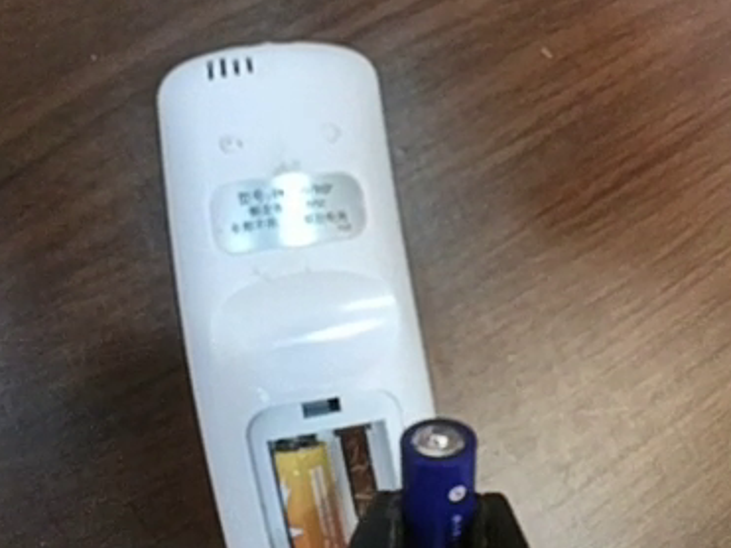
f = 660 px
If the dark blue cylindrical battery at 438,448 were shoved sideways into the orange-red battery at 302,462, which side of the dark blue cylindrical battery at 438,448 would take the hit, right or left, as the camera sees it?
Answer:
left
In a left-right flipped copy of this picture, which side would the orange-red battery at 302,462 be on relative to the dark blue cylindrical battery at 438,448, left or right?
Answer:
right
